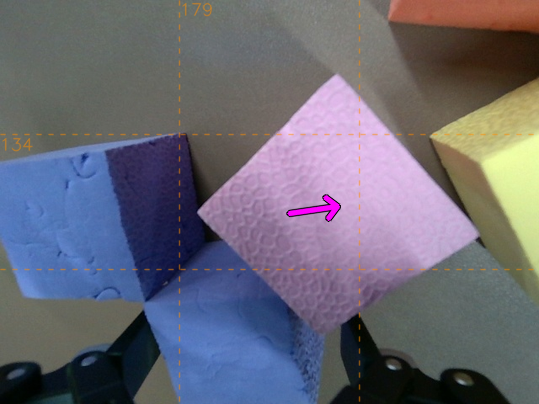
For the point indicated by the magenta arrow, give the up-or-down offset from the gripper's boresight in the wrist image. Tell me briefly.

A correction of 6.8 centimetres up.

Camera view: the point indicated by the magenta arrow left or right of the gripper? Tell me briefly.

Right, I think.

